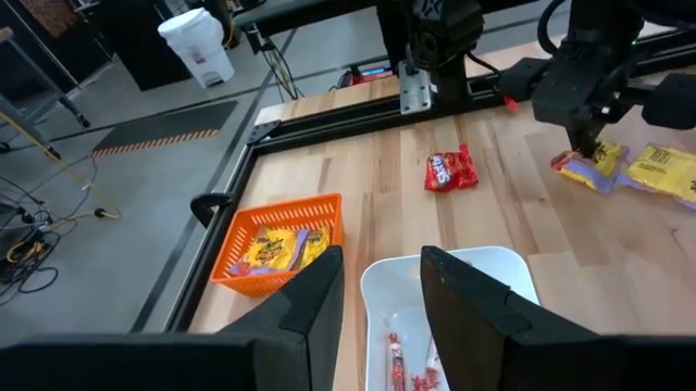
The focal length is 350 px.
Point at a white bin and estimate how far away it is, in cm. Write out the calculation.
Pixel: (191, 32)
Opposite edges: (183, 61), (222, 29)
Size in the image = sqrt((222 - 183)^2 + (61 - 29)^2) = 50 px
Real size: about 48.7 cm
Depth = focal length * real size / size in the image = 350 * 48.7 / 50 = 340.9 cm
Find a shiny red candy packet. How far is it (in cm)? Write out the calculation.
Pixel: (450, 168)
Opposite edges: (425, 179), (473, 163)
Size in the image = sqrt((473 - 425)^2 + (179 - 163)^2) = 51 px
Real size: about 6.8 cm
Depth = focal length * real size / size in the image = 350 * 6.8 / 51 = 46.7 cm
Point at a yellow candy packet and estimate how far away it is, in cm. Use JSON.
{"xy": [660, 173], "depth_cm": 37.3}
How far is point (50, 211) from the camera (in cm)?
268.4
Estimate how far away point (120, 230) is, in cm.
222.6
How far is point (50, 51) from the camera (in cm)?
398.3
